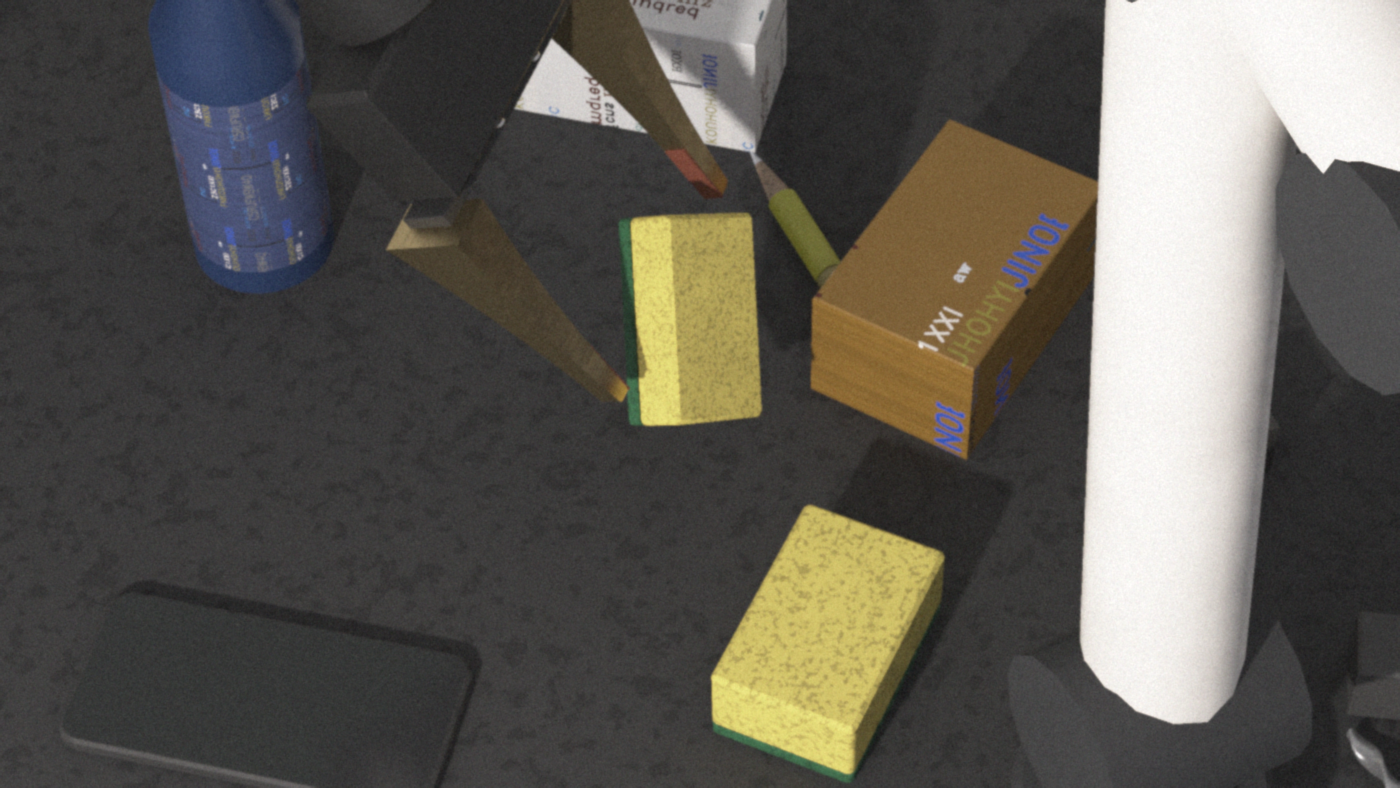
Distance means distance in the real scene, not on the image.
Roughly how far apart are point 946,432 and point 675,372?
0.146m

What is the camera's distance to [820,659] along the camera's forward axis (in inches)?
51.46

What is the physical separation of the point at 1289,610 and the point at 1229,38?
1.543 ft

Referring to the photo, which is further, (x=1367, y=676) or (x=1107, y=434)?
(x=1367, y=676)

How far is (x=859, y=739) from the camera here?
130.0 cm

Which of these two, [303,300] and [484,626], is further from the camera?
[303,300]

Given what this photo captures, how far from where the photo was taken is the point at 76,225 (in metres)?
1.513

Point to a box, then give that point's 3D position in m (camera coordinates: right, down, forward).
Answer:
(955,288), at (0.110, -0.046, 1.398)

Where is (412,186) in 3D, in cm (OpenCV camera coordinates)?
(-11.0, -7.9, 123.7)

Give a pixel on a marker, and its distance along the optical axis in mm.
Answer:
[797, 224], 1488 mm

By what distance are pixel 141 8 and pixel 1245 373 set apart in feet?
2.394

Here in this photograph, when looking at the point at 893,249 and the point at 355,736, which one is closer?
the point at 355,736

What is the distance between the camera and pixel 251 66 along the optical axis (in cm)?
137.5

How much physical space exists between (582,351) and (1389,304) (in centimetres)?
42.3

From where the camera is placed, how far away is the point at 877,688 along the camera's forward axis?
1.300 meters

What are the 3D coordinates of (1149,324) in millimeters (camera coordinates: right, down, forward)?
(145, -22, 1043)

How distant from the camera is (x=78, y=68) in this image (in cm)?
157.7

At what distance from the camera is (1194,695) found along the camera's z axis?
3.870ft

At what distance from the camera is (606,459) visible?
1.423 metres
